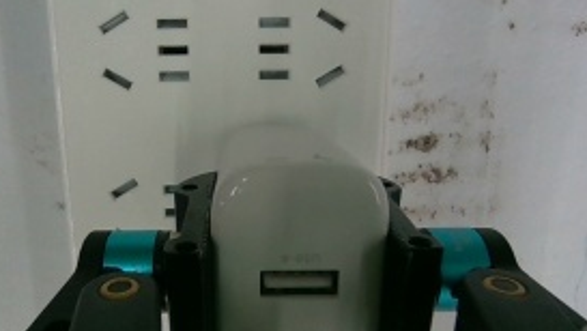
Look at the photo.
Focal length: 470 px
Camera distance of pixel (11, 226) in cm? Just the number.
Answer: 14.4
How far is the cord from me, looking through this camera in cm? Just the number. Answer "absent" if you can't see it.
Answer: absent
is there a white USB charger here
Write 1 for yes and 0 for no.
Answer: 1
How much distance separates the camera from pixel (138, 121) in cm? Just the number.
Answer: 11.7
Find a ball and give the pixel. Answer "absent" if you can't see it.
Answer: absent
